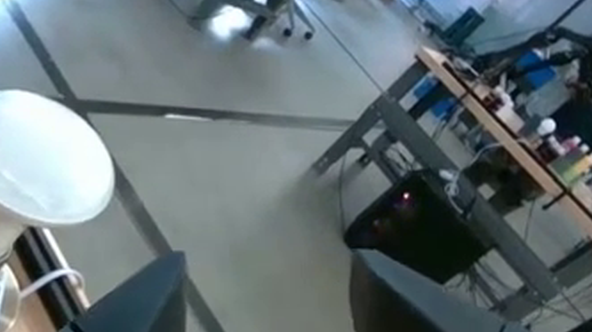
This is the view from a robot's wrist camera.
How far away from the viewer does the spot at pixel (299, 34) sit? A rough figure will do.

4.7 m

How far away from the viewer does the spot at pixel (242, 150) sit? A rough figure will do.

2.8 m

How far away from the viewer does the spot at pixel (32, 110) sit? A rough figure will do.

0.3 m

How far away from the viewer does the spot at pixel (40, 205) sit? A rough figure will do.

0.3 m

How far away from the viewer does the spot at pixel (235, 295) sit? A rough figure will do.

2.0 m

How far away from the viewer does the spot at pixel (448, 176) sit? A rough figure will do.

2.8 m

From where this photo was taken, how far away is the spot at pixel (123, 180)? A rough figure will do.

2.0 m

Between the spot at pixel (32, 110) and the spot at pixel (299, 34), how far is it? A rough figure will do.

4.5 m

